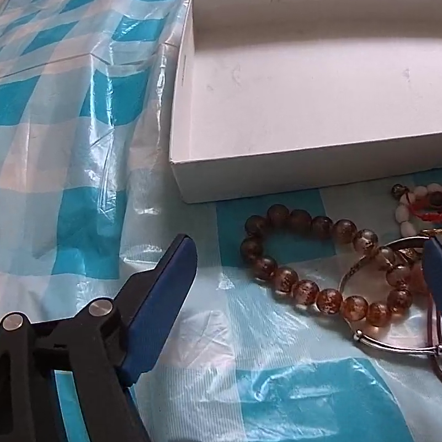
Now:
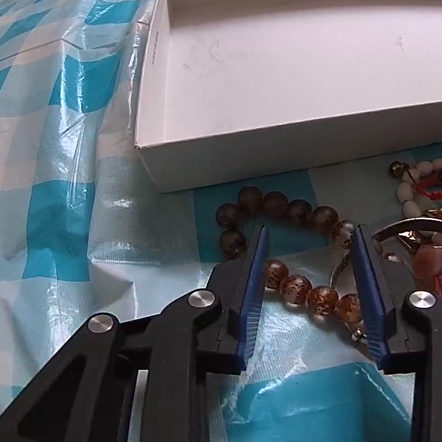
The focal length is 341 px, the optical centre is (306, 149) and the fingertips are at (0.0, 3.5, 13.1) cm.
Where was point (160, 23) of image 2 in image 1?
[187, 47]
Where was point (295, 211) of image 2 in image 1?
[317, 225]
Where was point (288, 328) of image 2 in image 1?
[296, 325]
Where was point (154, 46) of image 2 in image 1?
[182, 69]
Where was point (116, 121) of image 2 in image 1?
[147, 136]
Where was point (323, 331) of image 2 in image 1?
[327, 329]
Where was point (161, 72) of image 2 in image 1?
[188, 93]
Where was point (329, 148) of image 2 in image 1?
[339, 171]
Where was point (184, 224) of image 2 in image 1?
[208, 232]
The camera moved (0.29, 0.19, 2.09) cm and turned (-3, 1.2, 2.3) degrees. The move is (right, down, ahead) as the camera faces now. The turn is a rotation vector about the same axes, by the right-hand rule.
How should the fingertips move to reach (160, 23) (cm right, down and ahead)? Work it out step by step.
Match in image 1: (187, 47)
Lens distortion: too large to triangulate
Estimated depth ≈ 20.4 cm
Right of the camera ≈ -9.9 cm
Down from the camera ≈ -8.5 cm
From the fingertips = (right, down, depth) − fingertips = (-9.9, -8.5, 20.4) − (0.0, 3.5, 13.1) = (-9.9, -12.0, 7.3) cm
If I closed now, would that point be between the fingertips? no
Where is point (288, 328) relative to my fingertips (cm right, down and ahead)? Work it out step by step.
Match in image 1: (296, 325)
Lens distortion: large, but it mostly cancels out here
Corrected for the turn = (296, 325) rotated by (3, -1.2, -2.3) degrees = (296, 303)
Disparity in y = 303 − 328 = -25 px
Pixels from centre = 303 − 149 = 154 px
Depth = (focal length × move down − pixels from centre × move ahead) ÷ disparity = (341 × 0.19 − 154 × 2.09) ÷ (-25) = (64.79 − 321.86) ÷ (-25) = -257.07 ÷ (-25) = 10.3 cm
Right of the camera ≈ -0.6 cm
Down from the camera ≈ 6.0 cm
From the fingertips = (right, down, depth) − fingertips = (-0.6, 6.0, 10.3) − (0.0, 3.5, 13.1) = (-0.6, 2.5, -2.8) cm
If I closed now, would that point be between the fingertips? maybe
